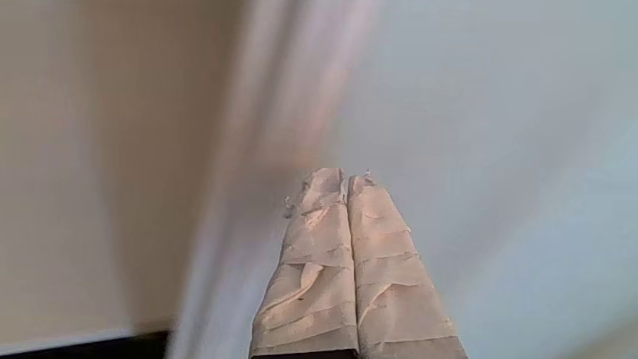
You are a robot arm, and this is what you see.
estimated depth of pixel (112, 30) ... 676mm.
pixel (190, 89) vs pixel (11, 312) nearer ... Pixel (11, 312).
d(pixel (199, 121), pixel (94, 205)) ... 192mm.
